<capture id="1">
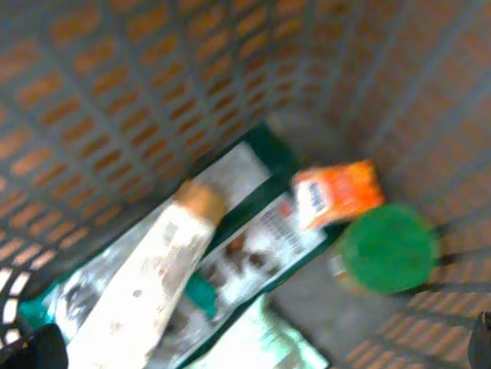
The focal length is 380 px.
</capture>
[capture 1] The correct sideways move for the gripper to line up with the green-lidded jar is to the right.
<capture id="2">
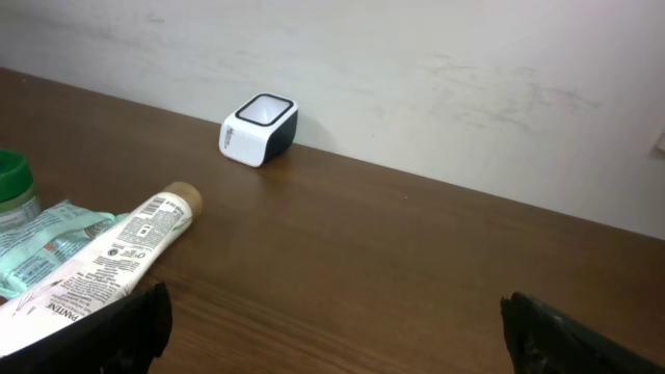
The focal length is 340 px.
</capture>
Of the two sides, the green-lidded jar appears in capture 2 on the left.
